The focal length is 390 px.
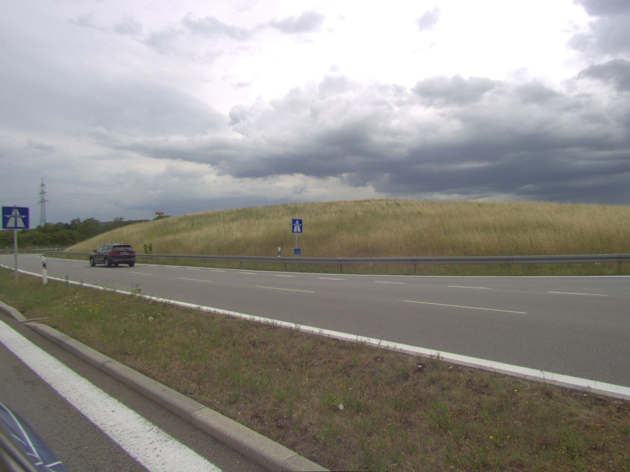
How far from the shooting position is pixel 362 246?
26.4 m

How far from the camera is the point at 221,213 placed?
211ft

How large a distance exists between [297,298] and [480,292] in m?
5.09

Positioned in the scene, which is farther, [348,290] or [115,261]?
[115,261]

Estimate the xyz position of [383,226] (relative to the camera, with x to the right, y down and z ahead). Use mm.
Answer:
(5683, -729, 32117)

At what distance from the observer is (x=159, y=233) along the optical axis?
54.0m

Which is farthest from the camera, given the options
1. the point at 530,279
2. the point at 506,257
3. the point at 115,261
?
the point at 115,261

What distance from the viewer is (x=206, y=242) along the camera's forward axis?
39466mm

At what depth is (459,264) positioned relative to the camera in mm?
16730

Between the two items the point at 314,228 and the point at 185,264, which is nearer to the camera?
the point at 185,264

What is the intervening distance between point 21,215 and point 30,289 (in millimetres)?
3085

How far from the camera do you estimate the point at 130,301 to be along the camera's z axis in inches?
373

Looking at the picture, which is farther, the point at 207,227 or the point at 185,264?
the point at 207,227

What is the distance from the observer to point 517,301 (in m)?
8.98

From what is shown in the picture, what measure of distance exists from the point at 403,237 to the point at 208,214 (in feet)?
156

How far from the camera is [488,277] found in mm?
15328

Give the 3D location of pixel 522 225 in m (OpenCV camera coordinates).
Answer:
(14.01, -0.71, 25.84)

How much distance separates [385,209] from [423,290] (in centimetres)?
3196

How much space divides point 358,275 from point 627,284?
33.7 ft

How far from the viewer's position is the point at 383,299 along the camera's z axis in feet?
31.7

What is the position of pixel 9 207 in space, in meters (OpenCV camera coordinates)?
(-11.35, -1.04, 15.15)

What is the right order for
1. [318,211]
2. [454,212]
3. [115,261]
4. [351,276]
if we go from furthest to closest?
[318,211], [454,212], [115,261], [351,276]

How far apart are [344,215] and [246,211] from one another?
2393cm
